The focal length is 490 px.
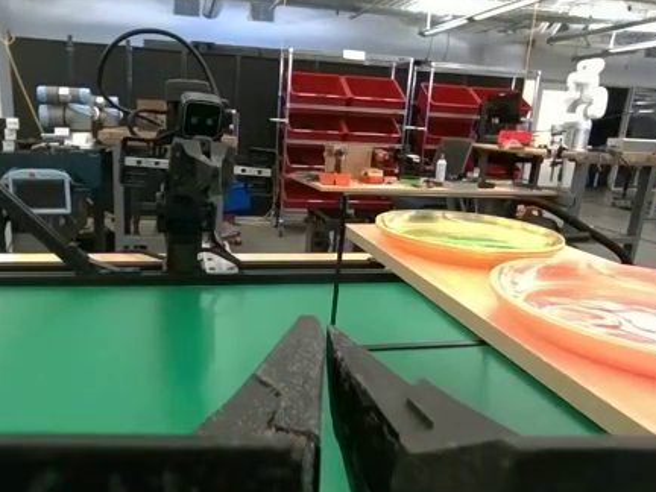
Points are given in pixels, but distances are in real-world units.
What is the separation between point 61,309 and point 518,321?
20.87 inches

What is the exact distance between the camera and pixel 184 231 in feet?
2.32

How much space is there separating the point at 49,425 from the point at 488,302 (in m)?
0.34

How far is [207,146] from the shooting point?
1.826 feet

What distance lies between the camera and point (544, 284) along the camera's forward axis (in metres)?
0.34

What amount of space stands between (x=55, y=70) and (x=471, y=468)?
14.719 ft

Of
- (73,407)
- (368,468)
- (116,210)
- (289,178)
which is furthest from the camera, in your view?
(289,178)

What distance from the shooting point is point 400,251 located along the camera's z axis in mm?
424

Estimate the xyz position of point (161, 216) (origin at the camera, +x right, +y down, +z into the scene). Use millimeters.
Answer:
(-243, -43, 693)

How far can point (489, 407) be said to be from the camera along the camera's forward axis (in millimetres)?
478

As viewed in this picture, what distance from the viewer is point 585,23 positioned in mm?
5278

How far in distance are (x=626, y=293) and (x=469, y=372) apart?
0.23 metres

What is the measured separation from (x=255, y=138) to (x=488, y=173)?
1961 mm

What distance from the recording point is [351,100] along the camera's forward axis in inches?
161.93

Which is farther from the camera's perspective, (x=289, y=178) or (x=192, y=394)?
(x=289, y=178)

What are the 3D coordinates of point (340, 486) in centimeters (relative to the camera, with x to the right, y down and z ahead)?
(0.8, 16.9, 34.6)

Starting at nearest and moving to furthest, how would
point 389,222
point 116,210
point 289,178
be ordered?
1. point 389,222
2. point 116,210
3. point 289,178

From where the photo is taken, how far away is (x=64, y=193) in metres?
2.30

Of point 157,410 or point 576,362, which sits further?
point 157,410

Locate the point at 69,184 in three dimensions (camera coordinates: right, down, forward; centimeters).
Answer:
(-128.3, -30.5, 229.3)

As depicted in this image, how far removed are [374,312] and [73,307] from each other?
1.296 feet

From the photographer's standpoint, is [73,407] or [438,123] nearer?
[73,407]

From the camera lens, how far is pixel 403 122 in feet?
13.95
